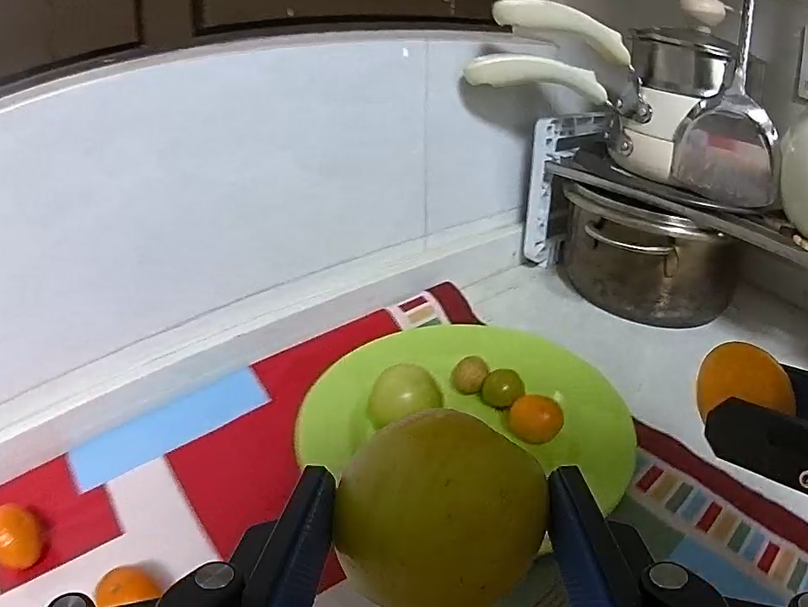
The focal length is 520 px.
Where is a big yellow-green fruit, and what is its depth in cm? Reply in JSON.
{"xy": [439, 508], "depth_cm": 9.8}
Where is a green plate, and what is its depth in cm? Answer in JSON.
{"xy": [594, 440], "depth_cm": 32.9}
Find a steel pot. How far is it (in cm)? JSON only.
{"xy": [640, 264], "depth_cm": 44.0}
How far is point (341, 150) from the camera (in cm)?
37.8
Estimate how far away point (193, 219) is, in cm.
32.1
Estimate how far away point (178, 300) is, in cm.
33.9
